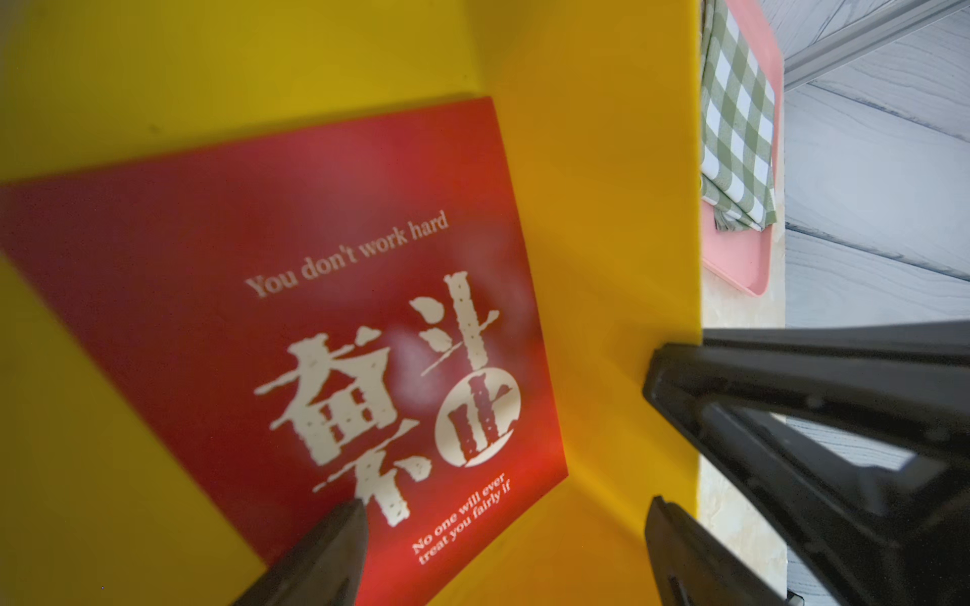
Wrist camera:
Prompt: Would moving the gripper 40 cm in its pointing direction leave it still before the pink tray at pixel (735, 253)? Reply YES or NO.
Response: NO

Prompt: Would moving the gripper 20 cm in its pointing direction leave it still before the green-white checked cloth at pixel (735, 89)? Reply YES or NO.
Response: YES

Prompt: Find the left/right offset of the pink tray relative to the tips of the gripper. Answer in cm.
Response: 25.3 cm to the right

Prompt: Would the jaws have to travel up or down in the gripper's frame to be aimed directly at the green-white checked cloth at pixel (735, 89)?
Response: up

